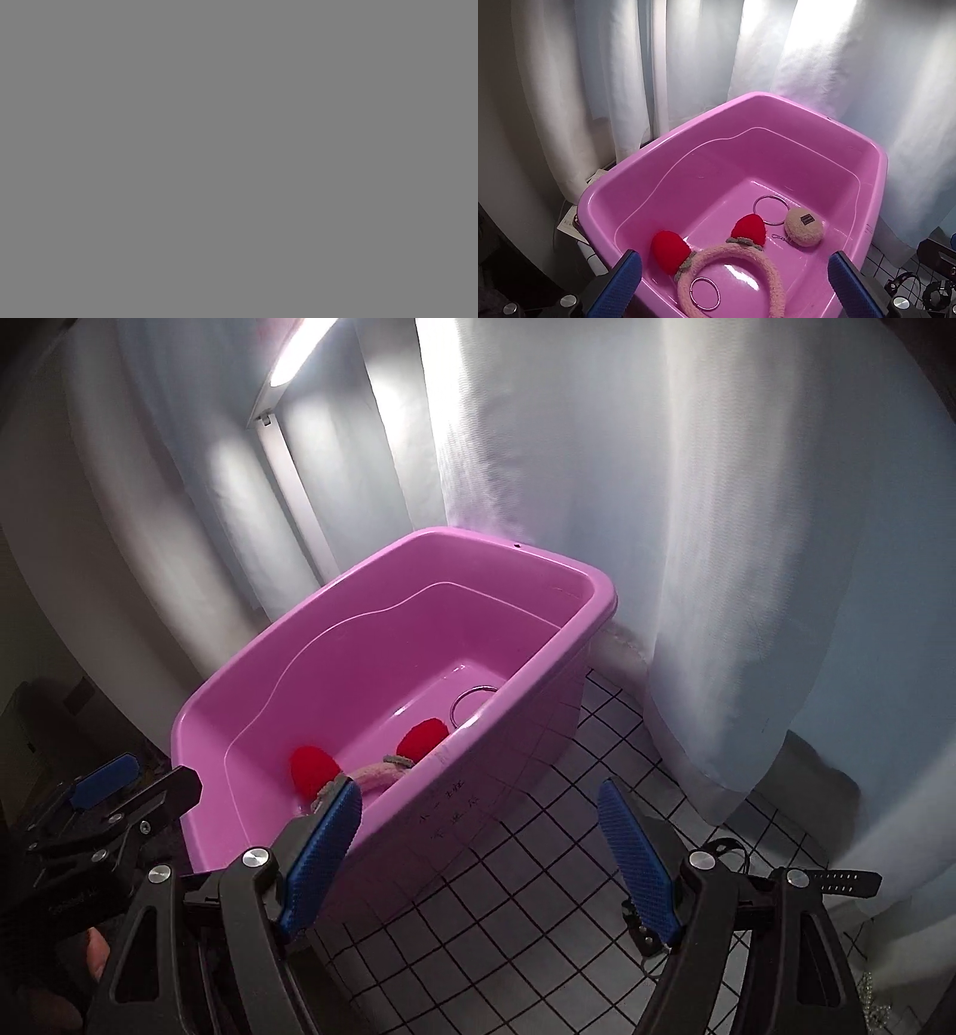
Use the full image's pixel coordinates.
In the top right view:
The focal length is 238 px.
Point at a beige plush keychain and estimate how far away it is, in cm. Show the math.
Location: (803, 228)
Edges: (794, 243), (812, 212)
Size in pixels = √((812 - 794)² + (243 - 212)²) = 36 px
True size ≈ 6.2 cm
Distance from the camera = focal length × true size / size in pixels = 238 × 6.2 / 36 = 41.0 cm
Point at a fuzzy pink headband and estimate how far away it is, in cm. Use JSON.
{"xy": [736, 252], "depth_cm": 35.0}
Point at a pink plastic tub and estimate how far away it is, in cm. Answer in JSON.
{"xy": [874, 175], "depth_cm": 27.7}
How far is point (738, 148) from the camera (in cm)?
42.0
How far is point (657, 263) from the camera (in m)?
0.316
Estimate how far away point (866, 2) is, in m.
0.212
